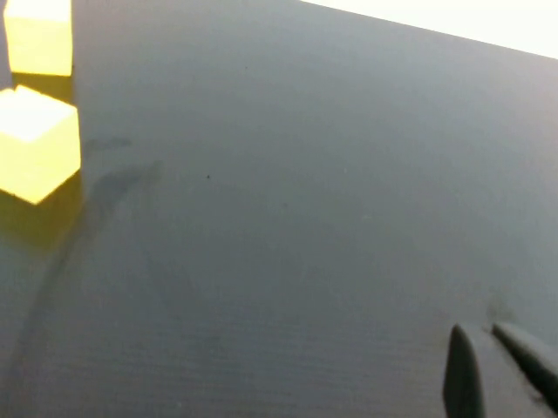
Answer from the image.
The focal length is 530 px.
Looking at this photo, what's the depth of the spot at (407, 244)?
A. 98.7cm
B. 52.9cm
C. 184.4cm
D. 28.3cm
D
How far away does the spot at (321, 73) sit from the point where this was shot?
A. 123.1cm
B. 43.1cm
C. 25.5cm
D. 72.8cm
B
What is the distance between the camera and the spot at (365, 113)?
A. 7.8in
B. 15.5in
B
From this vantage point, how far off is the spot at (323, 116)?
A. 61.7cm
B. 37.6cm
B
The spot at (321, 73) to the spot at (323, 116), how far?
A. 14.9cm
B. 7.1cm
B
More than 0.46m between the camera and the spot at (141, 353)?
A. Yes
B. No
B
